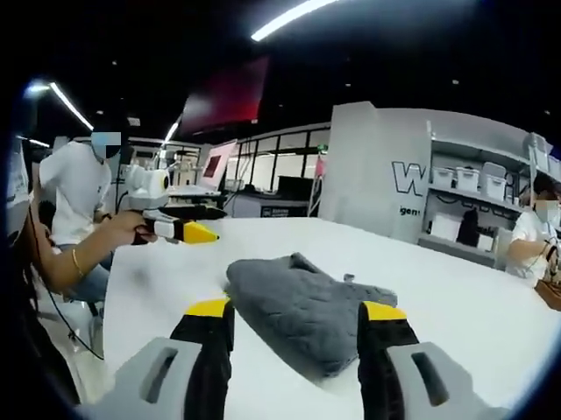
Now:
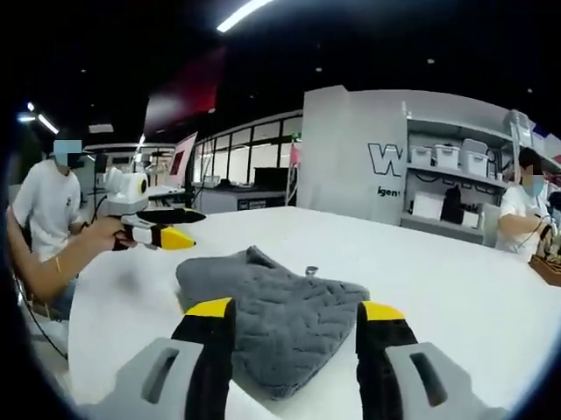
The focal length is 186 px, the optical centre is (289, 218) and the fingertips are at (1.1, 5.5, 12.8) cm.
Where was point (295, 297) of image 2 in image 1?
[338, 297]
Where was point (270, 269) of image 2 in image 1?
[313, 274]
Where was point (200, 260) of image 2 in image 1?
[251, 261]
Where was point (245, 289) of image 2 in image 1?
[295, 288]
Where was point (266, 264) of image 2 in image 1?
[309, 269]
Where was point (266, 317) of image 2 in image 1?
[316, 312]
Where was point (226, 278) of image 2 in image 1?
[276, 278]
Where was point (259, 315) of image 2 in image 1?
[310, 310]
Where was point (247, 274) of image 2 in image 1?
[295, 276]
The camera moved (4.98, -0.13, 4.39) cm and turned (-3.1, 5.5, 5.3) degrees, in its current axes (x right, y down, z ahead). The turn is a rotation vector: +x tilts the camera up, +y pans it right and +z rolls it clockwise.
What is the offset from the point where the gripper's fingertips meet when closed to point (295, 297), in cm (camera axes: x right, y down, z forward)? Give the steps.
In image 1: (338, 297)
Lens distortion: too large to triangulate
Depth by eye ≈ 22.3 cm
Right of the camera ≈ 0.8 cm
Down from the camera ≈ 10.1 cm
Offset = (right, down, depth) − fingertips = (0.8, 10.1, 22.3) − (1.1, 5.5, 12.8) = (-0.3, 4.6, 9.5) cm
Would closing now pinch that exact spot? no
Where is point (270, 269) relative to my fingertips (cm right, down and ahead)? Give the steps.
In image 1: (313, 274)
Lens distortion: too large to triangulate
Depth by eye ≈ 29.1 cm
Right of the camera ≈ -3.1 cm
Down from the camera ≈ 8.3 cm
Offset = (right, down, depth) − fingertips = (-3.1, 8.3, 29.1) − (1.1, 5.5, 12.8) = (-4.2, 2.8, 16.3) cm
Would closing now pinch that exact spot? no
